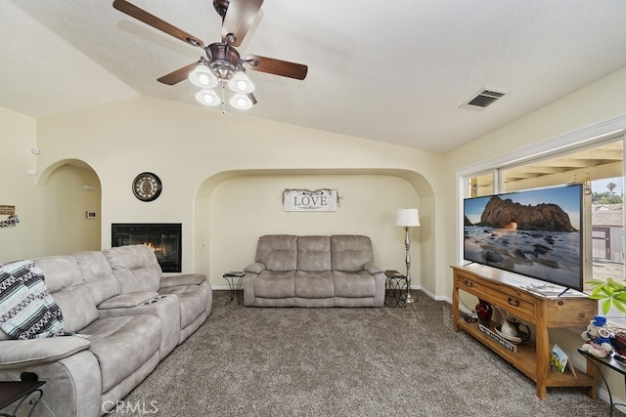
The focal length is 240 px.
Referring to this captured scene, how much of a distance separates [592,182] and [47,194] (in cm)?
713

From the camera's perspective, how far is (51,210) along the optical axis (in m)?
4.16

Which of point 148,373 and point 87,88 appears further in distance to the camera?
point 87,88

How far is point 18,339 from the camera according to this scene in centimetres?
148

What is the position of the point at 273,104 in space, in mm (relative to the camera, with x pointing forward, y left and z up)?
(3211, 536, 1416)

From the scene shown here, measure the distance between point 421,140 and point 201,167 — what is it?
3394mm

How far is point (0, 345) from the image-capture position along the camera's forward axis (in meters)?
1.32

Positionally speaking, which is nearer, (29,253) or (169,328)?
(169,328)

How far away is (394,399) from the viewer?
172cm

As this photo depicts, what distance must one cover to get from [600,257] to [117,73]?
5.49 meters

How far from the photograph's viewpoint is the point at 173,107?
12.7 ft

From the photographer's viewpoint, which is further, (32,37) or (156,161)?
(156,161)

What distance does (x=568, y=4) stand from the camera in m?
1.24

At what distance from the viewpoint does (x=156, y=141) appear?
3867mm

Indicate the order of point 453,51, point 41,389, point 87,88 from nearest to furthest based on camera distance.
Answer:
point 41,389 < point 453,51 < point 87,88

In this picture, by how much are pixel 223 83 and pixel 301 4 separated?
0.77 metres

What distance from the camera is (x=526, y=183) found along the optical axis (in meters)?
2.50

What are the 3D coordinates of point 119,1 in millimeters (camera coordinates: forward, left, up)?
(1299, 1057, 1135)

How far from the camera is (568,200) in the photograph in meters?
1.72

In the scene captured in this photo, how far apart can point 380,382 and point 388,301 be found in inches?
74.7

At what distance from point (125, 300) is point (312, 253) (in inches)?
98.5

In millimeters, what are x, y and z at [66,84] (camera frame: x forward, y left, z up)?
(3312, 3447, 1734)

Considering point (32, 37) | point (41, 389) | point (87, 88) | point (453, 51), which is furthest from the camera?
point (87, 88)
